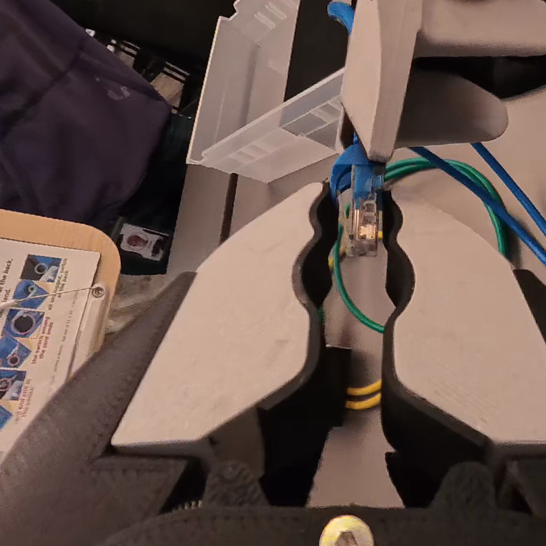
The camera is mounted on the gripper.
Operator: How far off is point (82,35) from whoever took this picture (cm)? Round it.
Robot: about 81 centimetres
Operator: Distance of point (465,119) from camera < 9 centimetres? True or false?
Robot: false
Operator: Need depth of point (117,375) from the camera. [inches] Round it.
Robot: about 3 inches
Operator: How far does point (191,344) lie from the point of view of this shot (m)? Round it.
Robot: about 0.08 metres
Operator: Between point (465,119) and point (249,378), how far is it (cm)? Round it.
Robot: about 12 centimetres
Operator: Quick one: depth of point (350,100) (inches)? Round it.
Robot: about 5 inches
